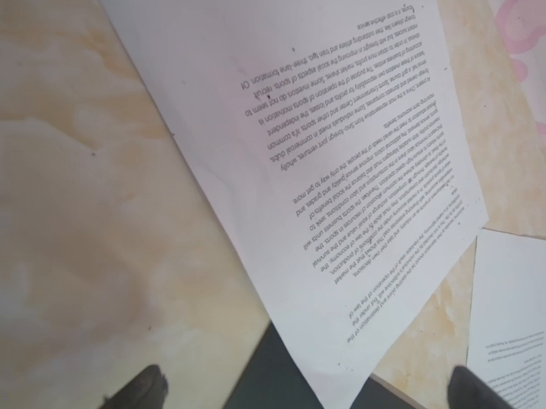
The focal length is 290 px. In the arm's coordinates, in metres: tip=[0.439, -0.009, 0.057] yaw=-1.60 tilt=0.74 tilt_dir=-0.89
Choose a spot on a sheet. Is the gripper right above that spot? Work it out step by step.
Sheet: pixel (292, 59)
Spot straight below the gripper: (241, 335)
Offset right in the image ~ 0.026 m
Offset up in the image ~ 0.124 m
Image right, in the arm's axes = (cos(yaw), sin(yaw)) = (cos(-1.60), sin(-1.60)) = (-0.029, -1.000)
Image up, in the arm's axes = (-sin(yaw), cos(yaw)) = (1.000, -0.029)
Move = offset right * image right + offset up * image up = 0.026 * (-0.029, -1.000) + 0.124 * (1.000, -0.029) = (0.123, -0.030) m
Goal = tip + move = (0.439, -0.009) + (0.123, -0.030) = (0.562, -0.039) m
Distance to move = sqrt(0.123**2 + (-0.030)**2) = 0.127 m
Lined up (within 0.02 m)? 0.127 >= 0.02, so no
